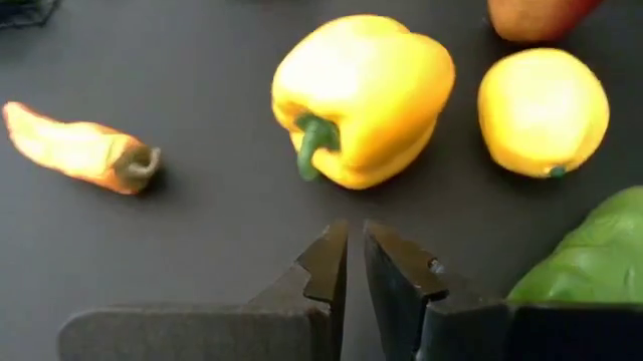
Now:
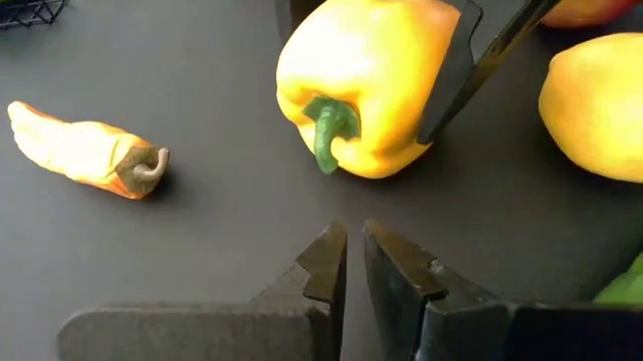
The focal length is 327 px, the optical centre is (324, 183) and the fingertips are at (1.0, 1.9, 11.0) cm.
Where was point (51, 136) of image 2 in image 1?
[47, 135]
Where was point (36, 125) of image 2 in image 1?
[32, 125]
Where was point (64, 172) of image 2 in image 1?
[60, 169]
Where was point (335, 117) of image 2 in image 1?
[320, 131]
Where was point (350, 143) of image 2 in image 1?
[332, 155]
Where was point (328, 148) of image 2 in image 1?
[310, 159]
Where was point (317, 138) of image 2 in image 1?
[303, 148]
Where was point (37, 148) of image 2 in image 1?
[33, 146]
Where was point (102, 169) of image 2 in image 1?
[97, 166]
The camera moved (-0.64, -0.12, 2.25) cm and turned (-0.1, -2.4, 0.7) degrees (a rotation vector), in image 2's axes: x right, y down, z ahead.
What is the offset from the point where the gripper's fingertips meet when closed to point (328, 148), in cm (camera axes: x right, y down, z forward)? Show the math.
In image 1: (310, 159)
Lens distortion: small, but the shift is too small to rely on once the turn is undone
Depth by eye ≈ 13.4 cm
Right of the camera = (x - centre x) × depth / focal length = (328 - 324) × 13.4 / 327 = 0.2 cm
Down from the camera = (y - centre y) × depth / focal length = (148 - 183) × 13.4 / 327 = -1.4 cm
From the fingertips = (right, down, depth) - fingertips = (0.2, -1.4, 13.4) - (1.0, 1.9, 11.0) = (-0.8, -3.3, 2.4) cm
Would closing now pinch that exact spot? no
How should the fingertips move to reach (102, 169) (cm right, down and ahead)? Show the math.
In image 1: (97, 166)
Lens distortion: small
Corrected for the turn = (97, 166) rotated by (0.1, 2.4, -0.7) degrees = (117, 169)
Parallax in x = 117 - 102 = 15 px
Pixels from centre = 117 - 324 = -207 px
Depth = (focal length × move right - pixels from centre × move ahead) / parallax = (327 × (-0.64) - (-207) × 2.25) / 15 = (-209.28 - (-465.75)) / 15 = 256.47 / 15 = 17.1 cm
Right of the camera ≈ -11.8 cm
Down from the camera ≈ -0.7 cm
From the fingertips = (right, down, depth) - fingertips = (-11.8, -0.7, 17.1) - (1.0, 1.9, 11.0) = (-12.8, -2.6, 6.1) cm
Would closing now pinch that exact spot? no
